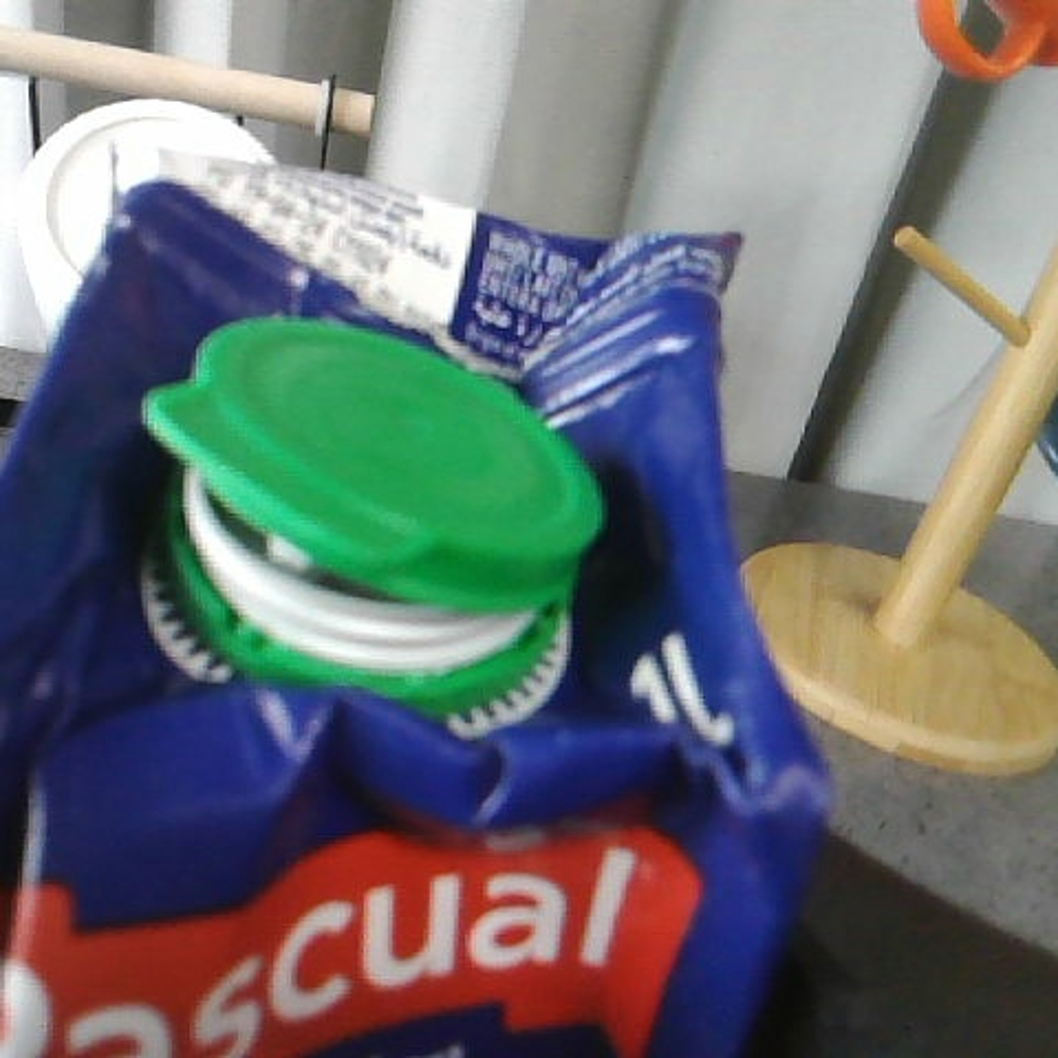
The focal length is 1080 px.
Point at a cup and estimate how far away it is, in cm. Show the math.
Pixel: (76, 188)
Endpoints: (23, 257), (208, 111)
Apparent size = √((208 - 23)² + (257 - 111)²) = 236 px
Real size ≈ 6.7 cm
Distance from the camera = focal length · real size / apparent size = 1080 · 6.7 / 236 = 30.7 cm
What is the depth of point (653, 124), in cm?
49.8
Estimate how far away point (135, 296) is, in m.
0.08
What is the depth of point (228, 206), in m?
0.10
